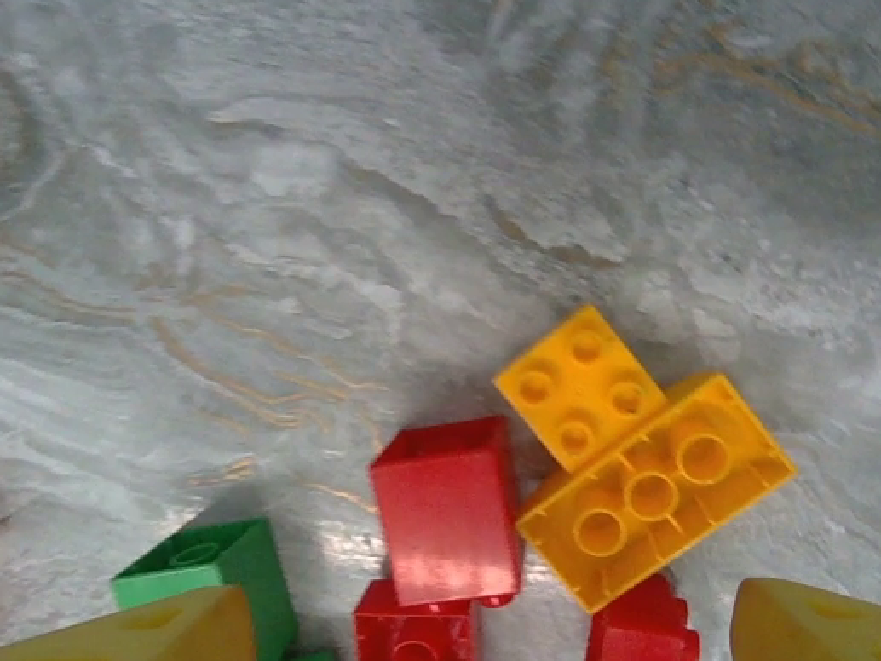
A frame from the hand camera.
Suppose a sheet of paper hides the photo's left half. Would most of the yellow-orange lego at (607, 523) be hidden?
no
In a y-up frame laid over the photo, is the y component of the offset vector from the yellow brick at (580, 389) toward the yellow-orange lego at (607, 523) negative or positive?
negative
